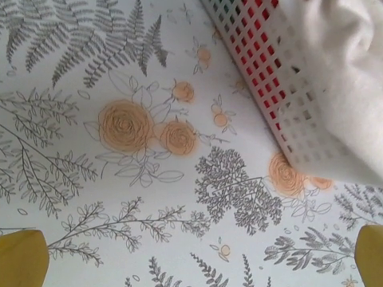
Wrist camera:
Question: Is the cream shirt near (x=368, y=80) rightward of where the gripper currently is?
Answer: yes

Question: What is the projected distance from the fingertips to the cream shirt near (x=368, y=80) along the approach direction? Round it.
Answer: 3 inches

